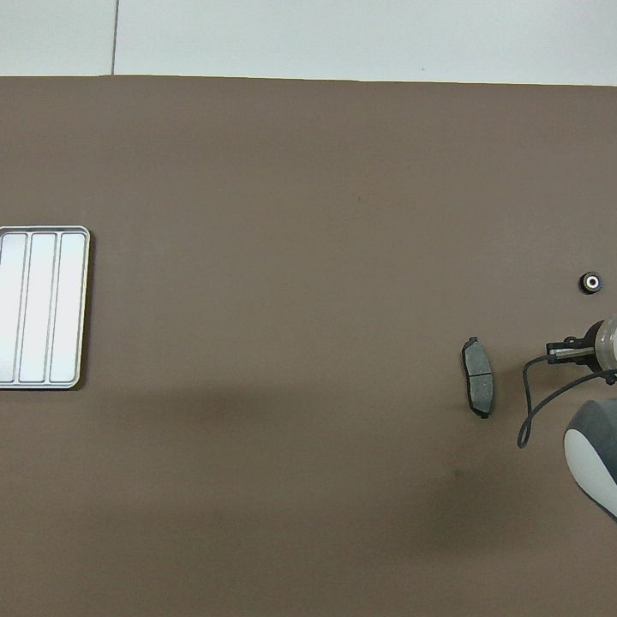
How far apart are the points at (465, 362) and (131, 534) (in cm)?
53.6
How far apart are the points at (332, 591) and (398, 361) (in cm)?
33.6
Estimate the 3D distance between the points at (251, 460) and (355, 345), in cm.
22.4
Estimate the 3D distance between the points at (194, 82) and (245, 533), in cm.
69.0
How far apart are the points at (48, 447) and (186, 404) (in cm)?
20.3
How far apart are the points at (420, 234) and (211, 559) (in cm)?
55.9
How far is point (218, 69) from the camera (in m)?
0.93
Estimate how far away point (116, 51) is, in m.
0.94
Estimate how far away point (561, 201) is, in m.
0.90
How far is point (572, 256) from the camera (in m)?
0.90
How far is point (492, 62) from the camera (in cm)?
94.0
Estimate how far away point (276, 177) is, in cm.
90.5
